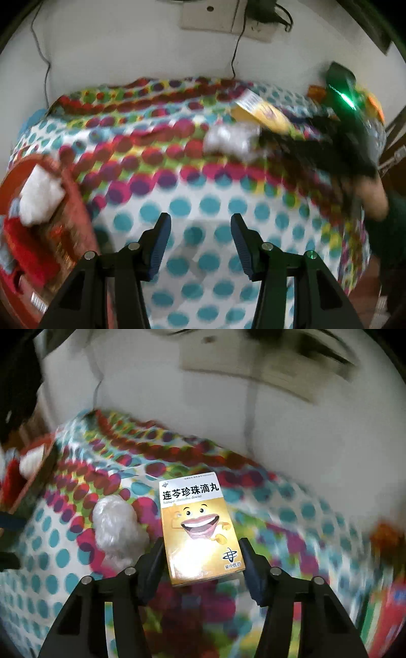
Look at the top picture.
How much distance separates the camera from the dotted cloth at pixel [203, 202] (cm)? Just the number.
17.8
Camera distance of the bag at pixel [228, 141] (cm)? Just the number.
18.4
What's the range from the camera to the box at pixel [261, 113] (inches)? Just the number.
8.1
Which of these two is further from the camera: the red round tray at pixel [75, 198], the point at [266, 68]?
point at [266, 68]
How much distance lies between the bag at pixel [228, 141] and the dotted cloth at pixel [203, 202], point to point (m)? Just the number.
0.079
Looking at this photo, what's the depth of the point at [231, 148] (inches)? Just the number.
7.4
